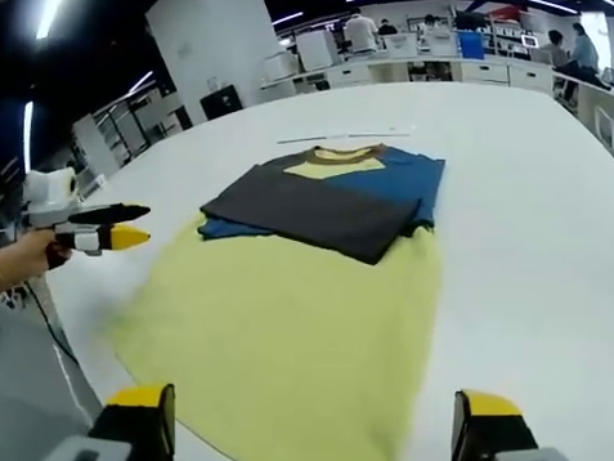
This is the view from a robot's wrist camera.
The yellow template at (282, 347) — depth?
Approx. 0.19 metres
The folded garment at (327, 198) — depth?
Approx. 0.33 metres
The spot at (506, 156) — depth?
Approx. 0.32 metres
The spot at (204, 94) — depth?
Approx. 2.73 metres
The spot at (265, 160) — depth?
Approx. 0.53 metres
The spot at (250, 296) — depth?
Approx. 0.24 metres
